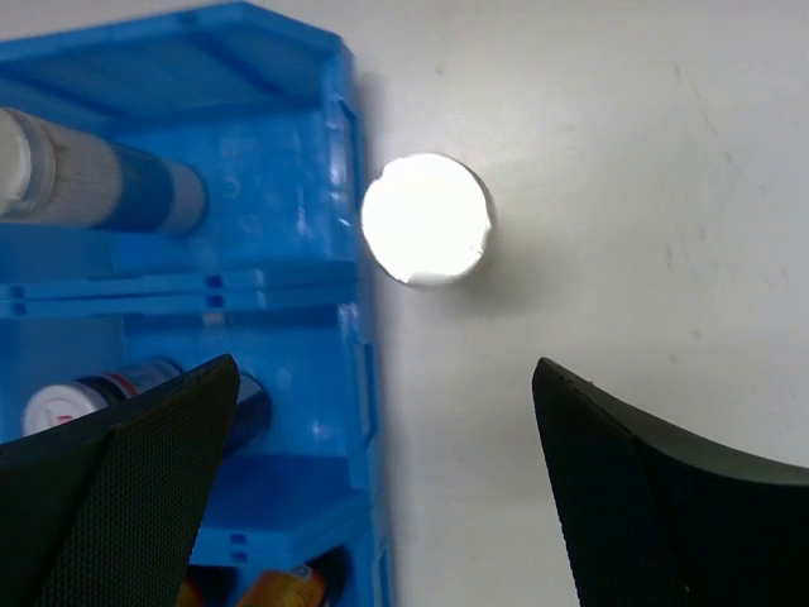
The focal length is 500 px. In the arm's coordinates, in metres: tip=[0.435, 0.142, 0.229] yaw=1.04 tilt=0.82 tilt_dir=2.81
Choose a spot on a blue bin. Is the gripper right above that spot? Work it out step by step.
Blue bin: at (237, 91)
Going straight down, the gripper lands at: (458, 309)
Gap right in the picture: about -0.158 m
Gap up in the picture: about 0.154 m
Picture right, in the arm's axes = (cos(yaw), sin(yaw)) = (cos(1.04), sin(1.04)) = (0.506, 0.862)
Picture up, in the arm's axes = (-sin(yaw), cos(yaw)) = (-0.862, 0.506)
Move = gap right * picture right + gap up * picture up = -0.158 * (0.506, 0.862) + 0.154 * (-0.862, 0.506) = (-0.213, -0.058) m
New position = tip + move = (0.435, 0.142) + (-0.213, -0.058) = (0.222, 0.084) m
Distance to move = sqrt((-0.213)^2 + (-0.058)^2) = 0.221 m
Lined up (within 0.02 m)? 0.221 >= 0.02, so no
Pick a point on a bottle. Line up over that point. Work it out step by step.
Bottle: at (312, 584)
Going straight down, the gripper lands at: (458, 309)
Gap right in the picture: about -0.092 m
Gap up in the picture: about -0.191 m
Picture right, in the arm's axes = (cos(yaw), sin(yaw)) = (cos(1.04), sin(1.04)) = (0.506, 0.862)
Picture up, in the arm's axes = (-sin(yaw), cos(yaw)) = (-0.862, 0.506)
Move = gap right * picture right + gap up * picture up = -0.092 * (0.506, 0.862) + (-0.191) * (-0.862, 0.506) = (0.118, -0.176) m
New position = tip + move = (0.435, 0.142) + (0.118, -0.176) = (0.553, -0.034) m
Distance to move = sqrt(0.118^2 + (-0.176)^2) = 0.212 m
Lined up before the move (within 0.02 m)? 0.212 >= 0.02, so no
